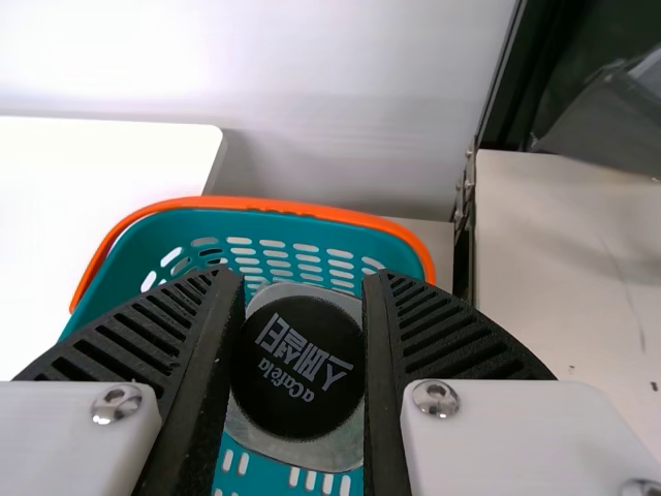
Find the depth of the basket at x=301, y=223. Give it in cm. Roughly is fine. Leave out the unit.

36

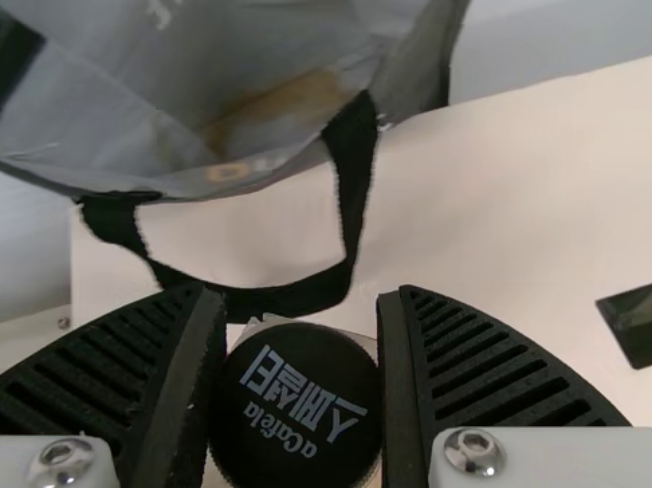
Find the depth of the black cap at x=298, y=408. Give it in cm. Roughly is fine. Leave out the unit.

11

